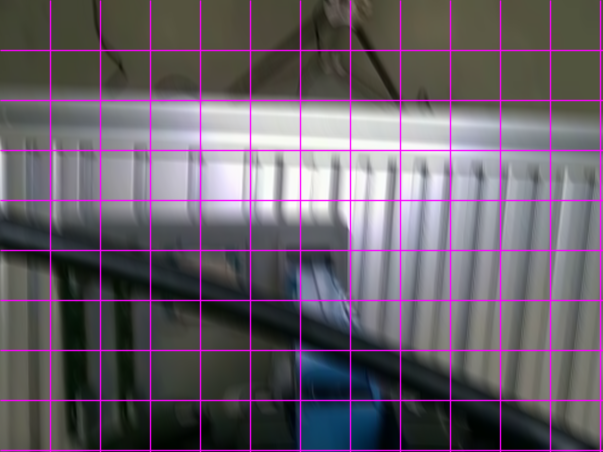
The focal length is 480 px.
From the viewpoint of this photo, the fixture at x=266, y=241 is 334 mm away.
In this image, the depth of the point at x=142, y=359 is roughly 342 mm.
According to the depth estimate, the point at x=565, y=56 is 1189 mm from the camera.
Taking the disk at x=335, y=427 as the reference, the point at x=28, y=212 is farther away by 225 mm.
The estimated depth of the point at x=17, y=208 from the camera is 336 mm.
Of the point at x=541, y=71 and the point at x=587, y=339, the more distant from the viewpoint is the point at x=541, y=71.
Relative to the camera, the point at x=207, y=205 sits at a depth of 337 mm.
